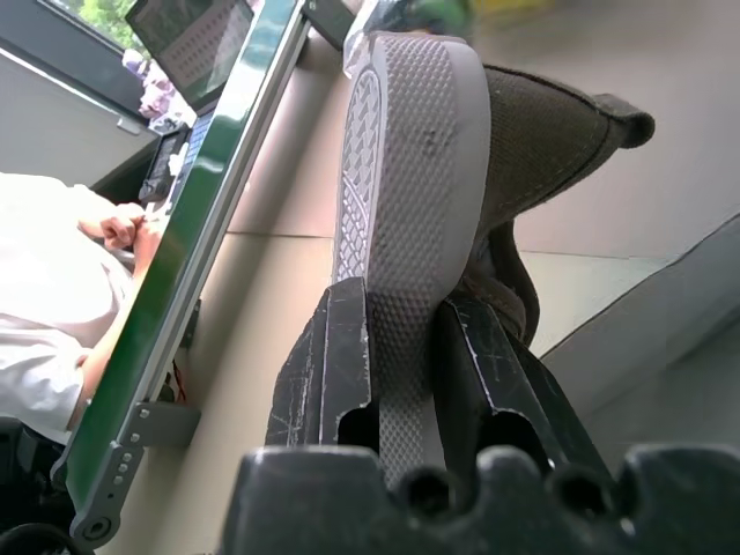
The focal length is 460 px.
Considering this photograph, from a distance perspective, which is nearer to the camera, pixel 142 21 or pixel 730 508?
pixel 730 508

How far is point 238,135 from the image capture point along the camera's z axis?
45.3 centimetres

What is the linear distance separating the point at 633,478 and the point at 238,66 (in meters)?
0.547

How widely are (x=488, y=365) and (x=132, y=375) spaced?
1.421 feet

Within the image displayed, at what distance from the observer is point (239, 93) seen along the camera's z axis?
48.1 centimetres

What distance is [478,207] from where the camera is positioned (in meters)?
0.081

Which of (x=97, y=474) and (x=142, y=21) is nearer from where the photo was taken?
(x=97, y=474)

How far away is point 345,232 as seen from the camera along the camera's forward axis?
3.93 inches

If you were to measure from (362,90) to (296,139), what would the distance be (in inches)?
17.67

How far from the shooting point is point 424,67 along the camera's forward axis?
8.1cm

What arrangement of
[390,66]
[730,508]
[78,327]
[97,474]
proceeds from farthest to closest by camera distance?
[78,327], [97,474], [390,66], [730,508]

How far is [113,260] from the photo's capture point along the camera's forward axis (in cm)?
97.2

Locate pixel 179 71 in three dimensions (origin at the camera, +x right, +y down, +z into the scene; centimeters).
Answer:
(-39.2, -43.3, 94.8)

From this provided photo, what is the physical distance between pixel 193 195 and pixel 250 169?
65mm

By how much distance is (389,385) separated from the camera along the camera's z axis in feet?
0.285

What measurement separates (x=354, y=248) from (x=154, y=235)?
898mm

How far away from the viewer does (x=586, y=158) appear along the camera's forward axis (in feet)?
0.338

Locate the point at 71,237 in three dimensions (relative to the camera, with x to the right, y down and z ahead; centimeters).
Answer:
(-59.9, -7.7, 91.1)

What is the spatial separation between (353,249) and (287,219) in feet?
1.309

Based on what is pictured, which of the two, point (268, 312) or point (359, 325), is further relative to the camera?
point (268, 312)

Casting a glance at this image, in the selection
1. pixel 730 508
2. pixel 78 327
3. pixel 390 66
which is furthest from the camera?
pixel 78 327

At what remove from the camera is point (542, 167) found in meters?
0.096

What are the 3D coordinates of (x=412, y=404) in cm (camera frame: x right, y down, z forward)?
(0.9, 2.5, 8.9)
